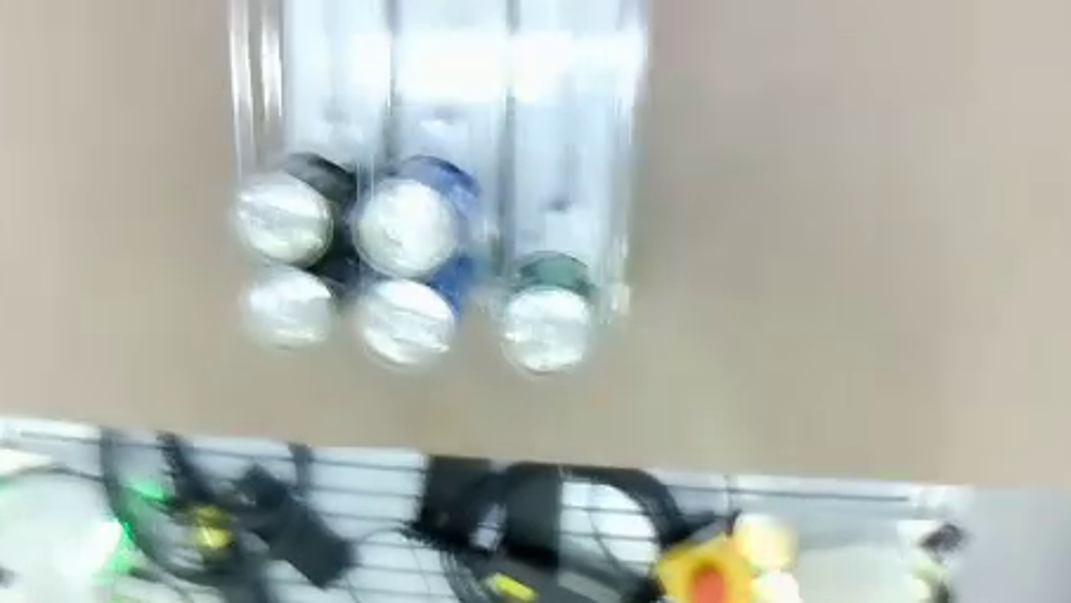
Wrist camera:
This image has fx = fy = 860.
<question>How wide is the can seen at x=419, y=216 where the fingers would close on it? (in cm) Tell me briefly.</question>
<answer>The breadth of the can seen at x=419, y=216 is about 5.4 cm.</answer>
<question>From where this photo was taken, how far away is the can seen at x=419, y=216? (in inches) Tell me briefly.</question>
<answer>From where the picture was taken, the can seen at x=419, y=216 is about 16.9 in away.</answer>
